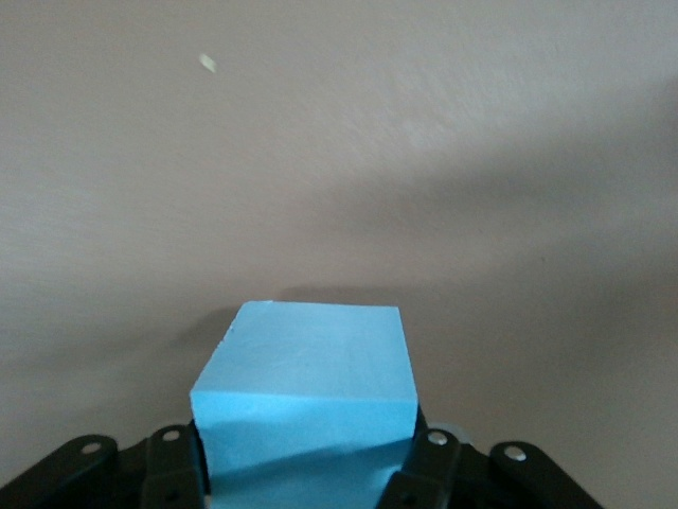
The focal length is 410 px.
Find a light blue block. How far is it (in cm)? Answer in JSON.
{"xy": [304, 395], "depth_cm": 10.6}
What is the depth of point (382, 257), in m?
0.193
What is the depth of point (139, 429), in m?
0.182
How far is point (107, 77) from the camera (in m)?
0.166
